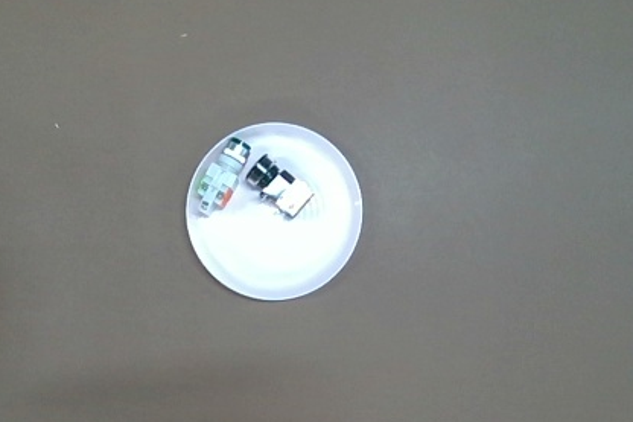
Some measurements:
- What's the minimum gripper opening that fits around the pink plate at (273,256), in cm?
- 18.5 cm
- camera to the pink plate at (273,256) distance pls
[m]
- 0.630 m
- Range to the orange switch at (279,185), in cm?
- 61.8 cm
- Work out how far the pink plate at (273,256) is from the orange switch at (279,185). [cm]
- 7.5 cm
